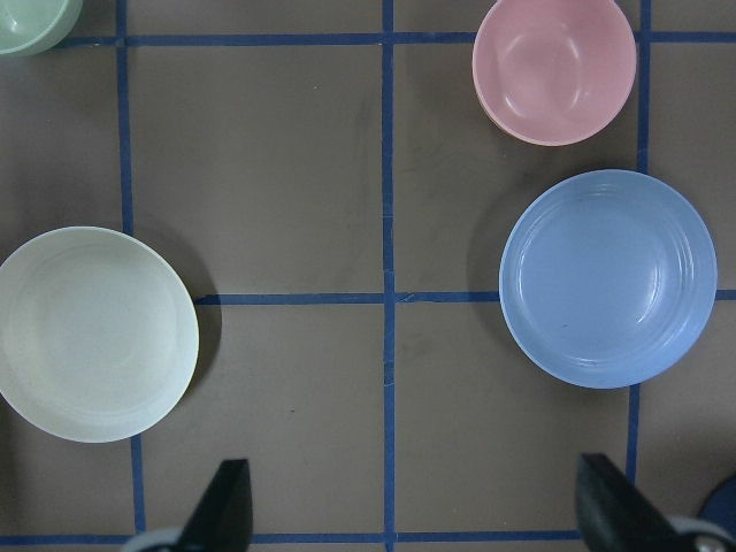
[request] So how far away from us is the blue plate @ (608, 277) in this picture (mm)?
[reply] 508
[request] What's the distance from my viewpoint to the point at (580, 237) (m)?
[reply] 0.504
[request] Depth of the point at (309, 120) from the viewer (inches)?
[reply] 19.6
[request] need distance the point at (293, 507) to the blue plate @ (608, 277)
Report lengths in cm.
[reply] 37.8
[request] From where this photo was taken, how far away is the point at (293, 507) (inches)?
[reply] 20.8
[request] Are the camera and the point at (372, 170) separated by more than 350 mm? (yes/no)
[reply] yes
